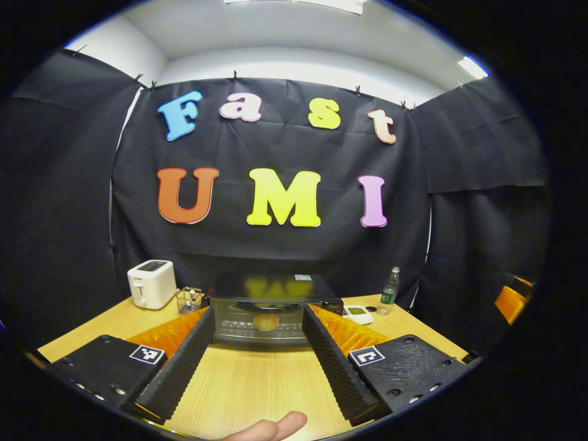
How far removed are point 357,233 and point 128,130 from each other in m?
1.303

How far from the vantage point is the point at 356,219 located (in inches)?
35.04

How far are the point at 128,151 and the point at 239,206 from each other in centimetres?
66.3

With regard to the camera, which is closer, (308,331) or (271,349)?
(308,331)

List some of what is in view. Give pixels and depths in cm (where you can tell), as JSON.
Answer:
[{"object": "wooden table", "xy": [254, 386]}, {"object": "electric oven", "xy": [269, 309], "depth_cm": 36.1}, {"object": "white toaster", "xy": [152, 283], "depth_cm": 45.0}, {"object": "bottle", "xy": [390, 289], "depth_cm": 58.4}, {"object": "small wire basket", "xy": [190, 300]}]

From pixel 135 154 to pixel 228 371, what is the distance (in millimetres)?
1043

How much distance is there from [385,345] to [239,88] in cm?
119.3

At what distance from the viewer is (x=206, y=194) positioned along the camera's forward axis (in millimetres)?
772

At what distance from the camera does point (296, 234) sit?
843 millimetres

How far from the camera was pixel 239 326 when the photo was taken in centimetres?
36.5

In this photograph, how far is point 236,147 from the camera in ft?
2.639

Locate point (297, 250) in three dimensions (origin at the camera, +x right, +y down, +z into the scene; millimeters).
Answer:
(19, 148, 838)

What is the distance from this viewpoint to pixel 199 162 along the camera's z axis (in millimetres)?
770

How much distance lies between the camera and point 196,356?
7.6cm

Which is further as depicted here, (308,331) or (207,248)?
(207,248)

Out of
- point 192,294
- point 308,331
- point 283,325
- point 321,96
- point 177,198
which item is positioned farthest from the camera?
point 321,96

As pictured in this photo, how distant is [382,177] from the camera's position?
36.23 inches

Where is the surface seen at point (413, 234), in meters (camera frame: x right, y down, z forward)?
(0.657, 0.081, 0.926)
